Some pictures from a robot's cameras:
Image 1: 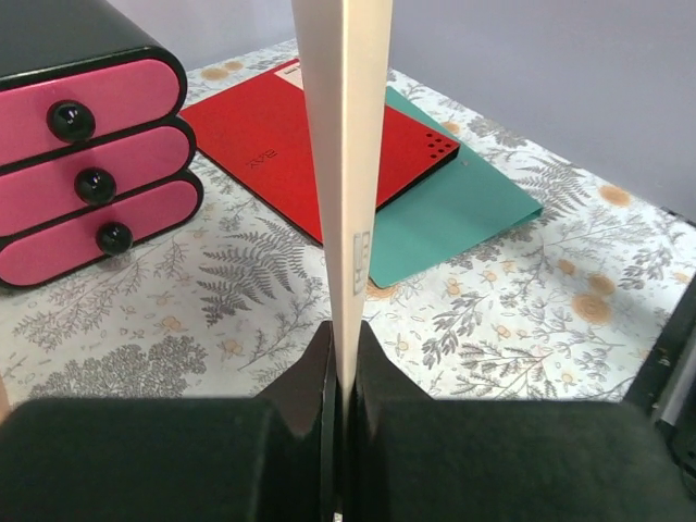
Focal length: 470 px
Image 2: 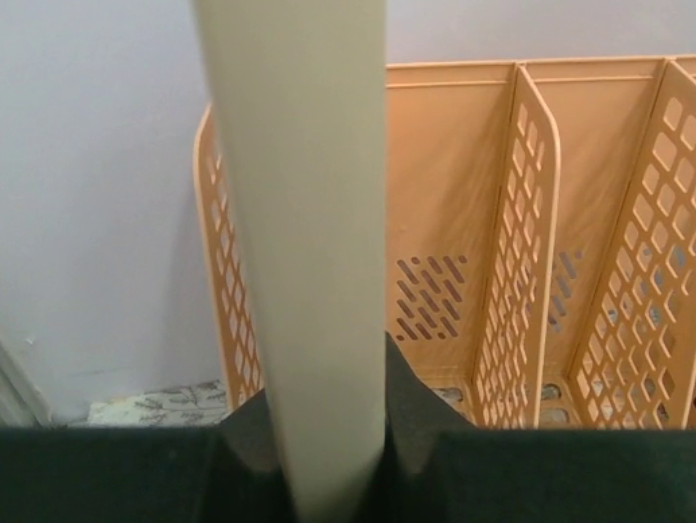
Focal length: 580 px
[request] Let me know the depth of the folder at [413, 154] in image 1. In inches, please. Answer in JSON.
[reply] {"answer_in": 22.4}
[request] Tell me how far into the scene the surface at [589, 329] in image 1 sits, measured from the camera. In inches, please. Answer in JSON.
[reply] {"answer_in": 17.7}
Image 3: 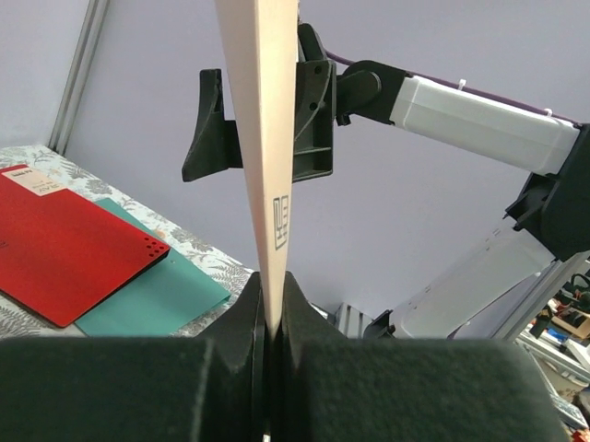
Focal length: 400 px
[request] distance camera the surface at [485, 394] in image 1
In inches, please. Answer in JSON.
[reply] {"answer_in": 15.4}
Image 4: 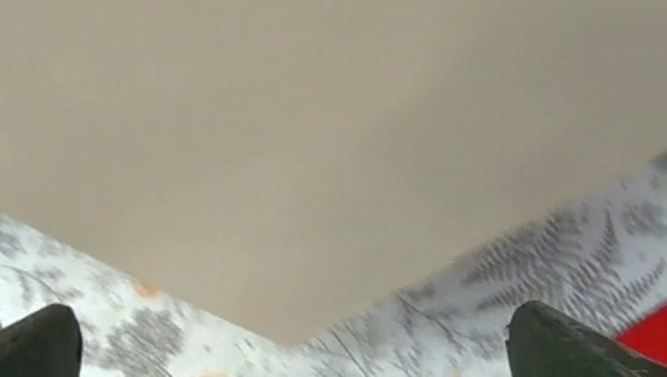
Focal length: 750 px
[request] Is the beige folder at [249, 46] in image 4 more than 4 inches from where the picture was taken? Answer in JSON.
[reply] {"answer": true}
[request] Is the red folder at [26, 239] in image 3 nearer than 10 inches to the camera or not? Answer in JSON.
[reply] {"answer": false}
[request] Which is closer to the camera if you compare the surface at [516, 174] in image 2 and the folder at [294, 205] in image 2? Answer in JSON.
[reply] {"answer": "folder at [294, 205] in image 2"}
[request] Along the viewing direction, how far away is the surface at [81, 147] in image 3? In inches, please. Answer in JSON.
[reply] {"answer_in": 34.6}
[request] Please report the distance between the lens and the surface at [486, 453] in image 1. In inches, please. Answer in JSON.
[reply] {"answer_in": 1.2}
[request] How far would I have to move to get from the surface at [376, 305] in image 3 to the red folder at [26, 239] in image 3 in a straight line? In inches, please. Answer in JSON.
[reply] {"answer_in": 25.9}
